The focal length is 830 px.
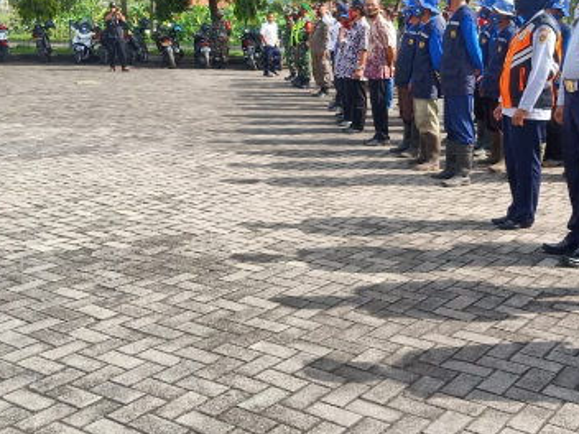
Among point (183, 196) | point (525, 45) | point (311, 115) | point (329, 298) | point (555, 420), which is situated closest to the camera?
point (555, 420)

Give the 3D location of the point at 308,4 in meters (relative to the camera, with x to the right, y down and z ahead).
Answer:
(0.75, -8.58, 33.21)

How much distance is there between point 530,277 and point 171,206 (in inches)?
138

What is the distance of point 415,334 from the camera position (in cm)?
443

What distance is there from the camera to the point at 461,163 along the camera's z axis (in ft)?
27.8

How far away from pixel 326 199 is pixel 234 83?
1395 cm

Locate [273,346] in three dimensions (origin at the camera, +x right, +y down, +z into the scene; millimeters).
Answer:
(-75, 658, 4340)

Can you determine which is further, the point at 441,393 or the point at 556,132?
the point at 556,132

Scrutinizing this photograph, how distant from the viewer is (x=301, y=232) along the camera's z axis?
6.65 meters

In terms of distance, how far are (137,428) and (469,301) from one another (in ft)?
7.21

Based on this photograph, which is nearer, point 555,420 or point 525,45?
point 555,420

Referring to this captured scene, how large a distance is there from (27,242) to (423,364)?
356cm

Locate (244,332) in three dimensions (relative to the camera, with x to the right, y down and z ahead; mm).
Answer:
(-236, 616, 4537)

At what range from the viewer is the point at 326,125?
13.1 meters

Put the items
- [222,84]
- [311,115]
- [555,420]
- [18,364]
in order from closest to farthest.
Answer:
1. [555,420]
2. [18,364]
3. [311,115]
4. [222,84]

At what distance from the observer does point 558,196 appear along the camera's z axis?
25.9 ft

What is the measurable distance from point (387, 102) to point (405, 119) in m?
0.75

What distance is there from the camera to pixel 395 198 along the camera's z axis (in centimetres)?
791

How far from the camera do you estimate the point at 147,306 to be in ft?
16.4

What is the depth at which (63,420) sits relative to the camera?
365 cm

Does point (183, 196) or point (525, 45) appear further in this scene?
point (183, 196)

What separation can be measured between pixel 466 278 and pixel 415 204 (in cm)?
228

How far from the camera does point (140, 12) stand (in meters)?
36.8
